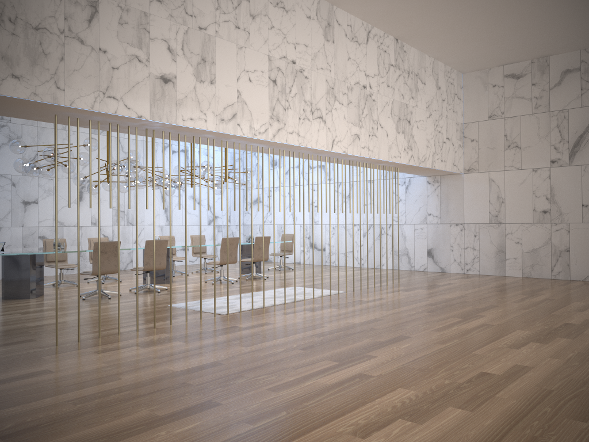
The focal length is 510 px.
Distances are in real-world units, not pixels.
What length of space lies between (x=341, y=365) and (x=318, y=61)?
17.9 feet

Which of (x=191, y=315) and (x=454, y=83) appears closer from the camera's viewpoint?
(x=191, y=315)

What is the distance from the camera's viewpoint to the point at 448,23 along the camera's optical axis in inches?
376

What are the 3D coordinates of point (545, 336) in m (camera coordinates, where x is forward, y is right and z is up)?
(5.69, 2.80, -1.29)

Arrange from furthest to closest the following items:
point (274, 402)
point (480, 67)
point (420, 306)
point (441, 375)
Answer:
point (480, 67)
point (420, 306)
point (441, 375)
point (274, 402)

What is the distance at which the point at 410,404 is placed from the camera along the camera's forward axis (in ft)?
11.7

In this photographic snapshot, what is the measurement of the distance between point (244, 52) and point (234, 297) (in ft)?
13.2

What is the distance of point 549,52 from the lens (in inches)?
442

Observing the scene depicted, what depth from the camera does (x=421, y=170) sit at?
11.8 meters

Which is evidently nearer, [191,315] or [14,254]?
[191,315]

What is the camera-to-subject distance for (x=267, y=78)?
745 cm

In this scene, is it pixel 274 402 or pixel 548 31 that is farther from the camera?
pixel 548 31

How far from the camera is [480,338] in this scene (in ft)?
18.5

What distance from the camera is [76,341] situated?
18.4 ft

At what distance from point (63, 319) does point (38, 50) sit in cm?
361

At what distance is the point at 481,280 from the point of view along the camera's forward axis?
11227 millimetres

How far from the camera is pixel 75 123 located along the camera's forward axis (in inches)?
241

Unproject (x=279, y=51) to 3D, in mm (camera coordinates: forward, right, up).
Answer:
(7663, -220, 2545)

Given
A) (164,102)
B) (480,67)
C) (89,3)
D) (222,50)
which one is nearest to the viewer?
(89,3)

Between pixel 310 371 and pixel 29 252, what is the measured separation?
19.5 ft

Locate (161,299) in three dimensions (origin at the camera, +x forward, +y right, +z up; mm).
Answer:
(8705, -2263, -1340)

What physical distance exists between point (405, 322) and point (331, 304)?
1.68 m

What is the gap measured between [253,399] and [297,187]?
1285 cm
